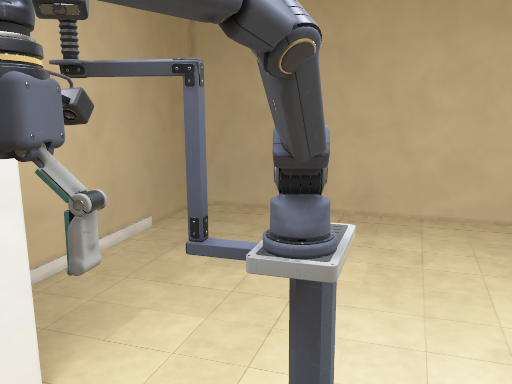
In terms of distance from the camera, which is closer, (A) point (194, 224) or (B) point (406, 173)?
(A) point (194, 224)

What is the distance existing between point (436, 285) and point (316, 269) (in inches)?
106.31

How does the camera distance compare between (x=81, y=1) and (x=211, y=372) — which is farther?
(x=211, y=372)

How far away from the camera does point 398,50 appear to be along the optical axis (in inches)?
181.57

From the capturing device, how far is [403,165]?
480.4cm

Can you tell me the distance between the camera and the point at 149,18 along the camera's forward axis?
444.6cm

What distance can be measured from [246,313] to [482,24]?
3.50 meters

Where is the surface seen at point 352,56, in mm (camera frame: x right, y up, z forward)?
(978, 1374, 4760)

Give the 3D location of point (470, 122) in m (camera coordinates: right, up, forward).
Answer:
(2.070, 0.671, 4.530)

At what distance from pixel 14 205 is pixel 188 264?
1.88 metres

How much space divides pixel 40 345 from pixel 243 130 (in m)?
3.36

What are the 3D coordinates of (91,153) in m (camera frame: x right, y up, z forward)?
(-1.317, 0.308, 3.758)

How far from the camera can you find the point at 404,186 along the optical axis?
15.882 feet

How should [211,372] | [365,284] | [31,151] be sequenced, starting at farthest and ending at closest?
[365,284], [211,372], [31,151]

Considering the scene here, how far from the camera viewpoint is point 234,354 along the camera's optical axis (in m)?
2.33

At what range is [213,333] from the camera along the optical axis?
253.8 centimetres

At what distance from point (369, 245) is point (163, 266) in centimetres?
173.6

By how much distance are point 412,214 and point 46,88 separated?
4893 mm

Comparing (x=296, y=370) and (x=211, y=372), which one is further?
(x=211, y=372)

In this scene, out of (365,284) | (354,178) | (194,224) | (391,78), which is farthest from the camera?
(354,178)

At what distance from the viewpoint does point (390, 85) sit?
15.410 feet

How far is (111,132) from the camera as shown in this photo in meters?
3.99

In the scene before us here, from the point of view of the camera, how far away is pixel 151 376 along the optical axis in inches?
84.68
